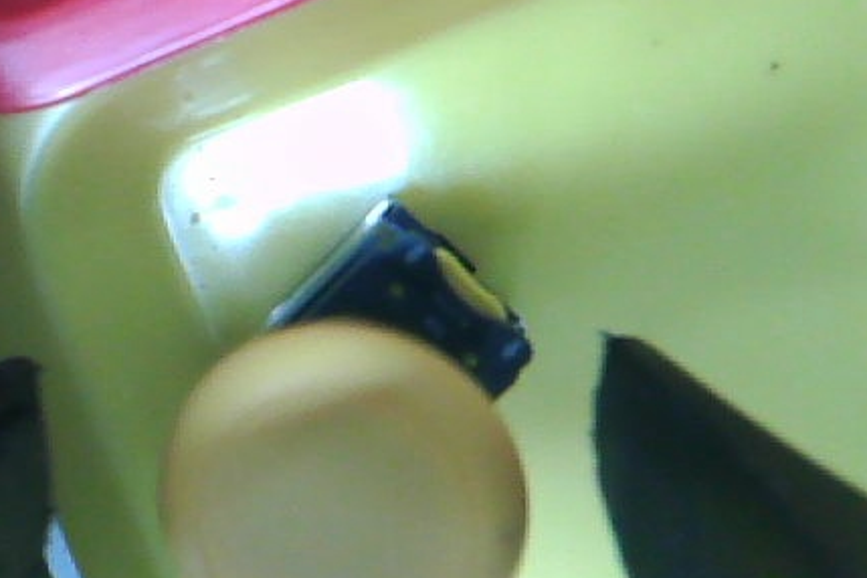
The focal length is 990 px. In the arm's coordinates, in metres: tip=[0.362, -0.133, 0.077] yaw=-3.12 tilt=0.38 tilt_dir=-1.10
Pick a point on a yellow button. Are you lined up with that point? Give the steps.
Yellow button: at (350, 482)
Where the gripper would land: (329, 424)
Gap right in the image ≈ 0.005 m
Gap up in the image ≈ -0.001 m
Image right, in the arm's axes = (cos(yaw), sin(yaw)) = (cos(-3.12), sin(-3.12)) = (-1.000, -0.022)
Image up, in the arm's axes = (-sin(yaw), cos(yaw)) = (0.022, -1.000)
Move = gap right × image right + gap up × image up = 0.005 × (-1.000, -0.022) + (-0.001) × (0.022, -1.000) = (-0.005, 0.001) m
Target = tip + move = (0.362, -0.133) + (-0.005, 0.001) = (0.357, -0.132) m
Length of the move = √((-0.005)² + 0.001²) = 0.005 m
Lined up (within 0.02 m)? 0.005 < 0.02, so yes
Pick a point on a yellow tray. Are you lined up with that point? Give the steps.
Yellow tray: at (720, 98)
Where the gripper would land: (329, 424)
Gap right in the image ≈ 0.057 m
Gap up in the image ≈ 0.039 m
Image right, in the arm's axes = (cos(yaw), sin(yaw)) = (cos(-3.12), sin(-3.12)) = (-1.000, -0.022)
Image up, in the arm's axes = (-sin(yaw), cos(yaw)) = (0.022, -1.000)
Move = gap right × image right + gap up × image up = 0.057 × (-1.000, -0.022) + 0.039 × (0.022, -1.000) = (-0.056, -0.040) m
Target = tip + move = (0.362, -0.133) + (-0.056, -0.040) = (0.306, -0.173) m
Length of the move = √((-0.056)² + (-0.040)²) = 0.069 m
Lined up (within 0.02 m)? 0.069 ≥ 0.02, so no
